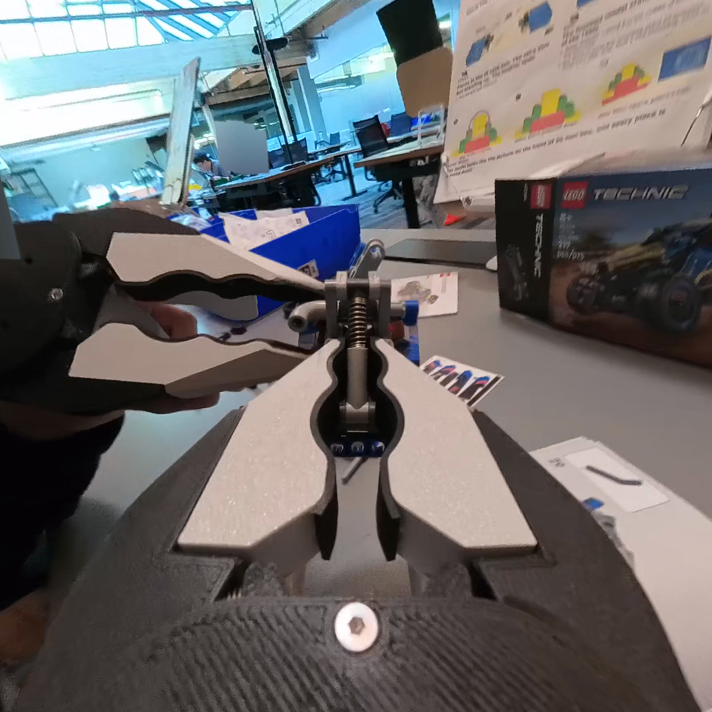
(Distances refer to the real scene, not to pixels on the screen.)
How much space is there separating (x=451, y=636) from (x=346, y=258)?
2.234 feet

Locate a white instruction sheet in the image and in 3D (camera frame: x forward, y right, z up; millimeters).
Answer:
[580, 60], at (383, 227, 298)

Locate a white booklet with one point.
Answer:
[627, 550]

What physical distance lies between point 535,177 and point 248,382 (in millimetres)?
311

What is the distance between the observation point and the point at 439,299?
488 mm

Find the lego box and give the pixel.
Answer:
(651, 258)

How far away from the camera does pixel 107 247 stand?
16.6 centimetres

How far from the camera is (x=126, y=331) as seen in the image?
15.2cm

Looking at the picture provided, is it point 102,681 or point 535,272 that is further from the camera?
point 535,272

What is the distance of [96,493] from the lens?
0.318 meters

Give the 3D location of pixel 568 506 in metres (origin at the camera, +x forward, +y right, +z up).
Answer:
(0.069, 0.041, -0.029)

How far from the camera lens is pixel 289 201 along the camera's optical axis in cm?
395.4

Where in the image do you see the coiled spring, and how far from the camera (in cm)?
(357, 314), 13.3 cm

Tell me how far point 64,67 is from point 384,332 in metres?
7.166

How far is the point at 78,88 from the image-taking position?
16.586 ft

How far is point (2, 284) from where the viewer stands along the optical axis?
157 mm

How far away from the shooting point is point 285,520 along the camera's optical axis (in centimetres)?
6.6

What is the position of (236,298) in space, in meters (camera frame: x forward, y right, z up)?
(0.191, -0.062, 0.029)

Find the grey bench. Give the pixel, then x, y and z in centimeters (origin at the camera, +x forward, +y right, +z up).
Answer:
[580,385], at (29.3, 18.1, -2.4)

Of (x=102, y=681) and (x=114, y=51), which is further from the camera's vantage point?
(x=114, y=51)

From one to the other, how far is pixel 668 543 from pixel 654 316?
0.625ft

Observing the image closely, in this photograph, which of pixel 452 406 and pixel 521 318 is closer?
pixel 452 406
